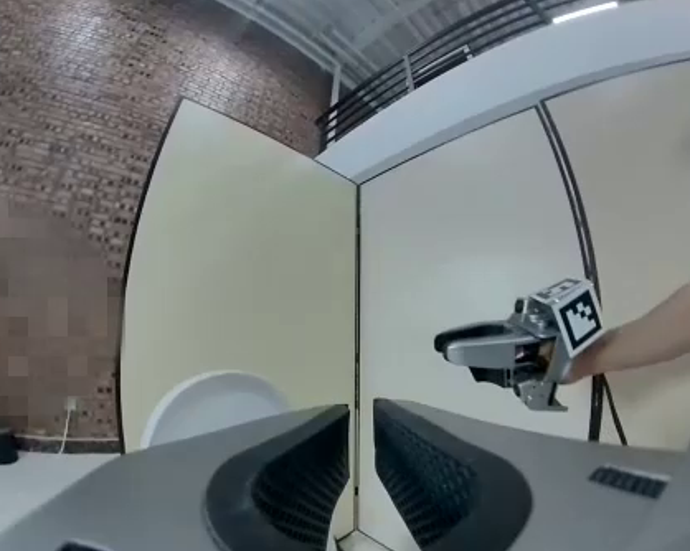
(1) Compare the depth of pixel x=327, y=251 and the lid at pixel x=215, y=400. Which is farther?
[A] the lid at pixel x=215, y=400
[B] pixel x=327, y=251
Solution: [B] pixel x=327, y=251
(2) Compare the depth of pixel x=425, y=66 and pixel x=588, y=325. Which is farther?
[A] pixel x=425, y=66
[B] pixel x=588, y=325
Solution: [A] pixel x=425, y=66
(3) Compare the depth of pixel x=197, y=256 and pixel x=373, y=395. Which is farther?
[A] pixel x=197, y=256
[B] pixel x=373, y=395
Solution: [B] pixel x=373, y=395
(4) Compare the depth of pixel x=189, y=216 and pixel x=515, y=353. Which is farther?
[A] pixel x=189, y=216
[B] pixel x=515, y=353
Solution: [A] pixel x=189, y=216
